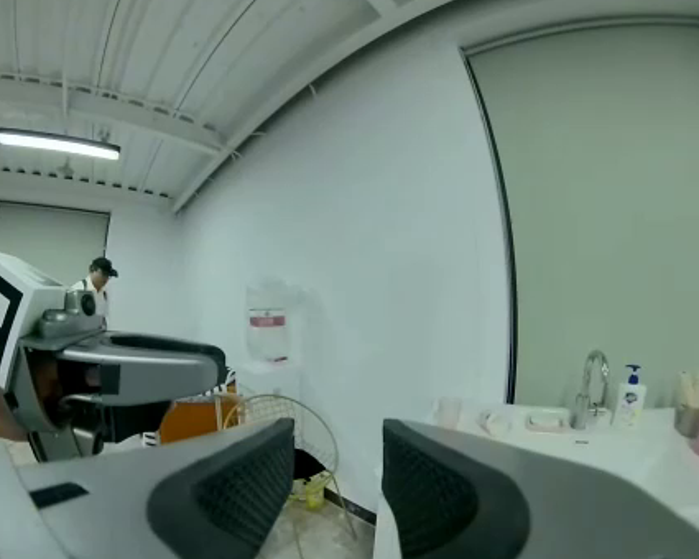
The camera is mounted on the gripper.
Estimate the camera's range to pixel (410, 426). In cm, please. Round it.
It's 9 cm away.
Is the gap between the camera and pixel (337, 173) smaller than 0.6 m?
no
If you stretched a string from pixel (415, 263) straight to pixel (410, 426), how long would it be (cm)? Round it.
About 98 cm, straight-line.
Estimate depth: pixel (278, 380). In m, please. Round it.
It's 1.28 m away.
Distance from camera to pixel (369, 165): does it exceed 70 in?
no
